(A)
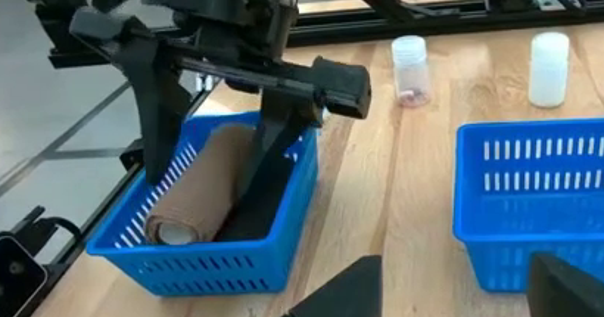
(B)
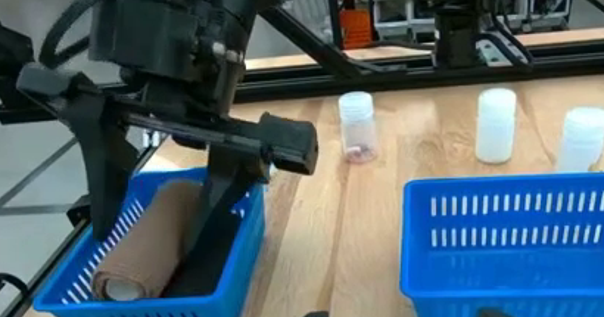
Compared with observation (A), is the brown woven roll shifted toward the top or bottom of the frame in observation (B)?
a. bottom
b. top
a.
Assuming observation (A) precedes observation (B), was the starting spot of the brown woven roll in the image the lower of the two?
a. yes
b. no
b.
